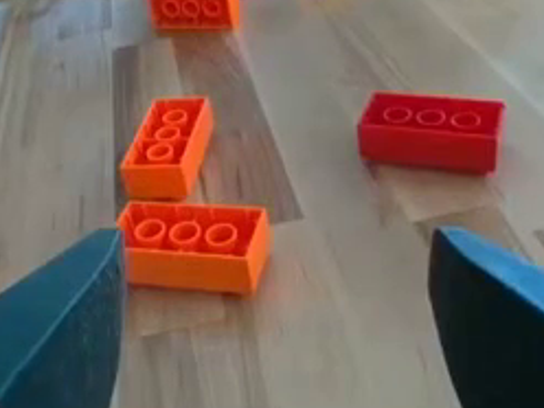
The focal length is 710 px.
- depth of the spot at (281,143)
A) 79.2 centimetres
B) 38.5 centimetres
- B
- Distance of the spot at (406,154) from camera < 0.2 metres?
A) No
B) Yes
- A
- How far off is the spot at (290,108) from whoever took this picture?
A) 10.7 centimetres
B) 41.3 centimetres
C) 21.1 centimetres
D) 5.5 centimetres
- B
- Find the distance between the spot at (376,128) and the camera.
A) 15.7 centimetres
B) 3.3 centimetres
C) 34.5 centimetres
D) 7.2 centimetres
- C
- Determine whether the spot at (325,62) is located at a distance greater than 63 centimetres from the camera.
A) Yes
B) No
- B
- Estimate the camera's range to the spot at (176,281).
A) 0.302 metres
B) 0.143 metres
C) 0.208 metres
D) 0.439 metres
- A
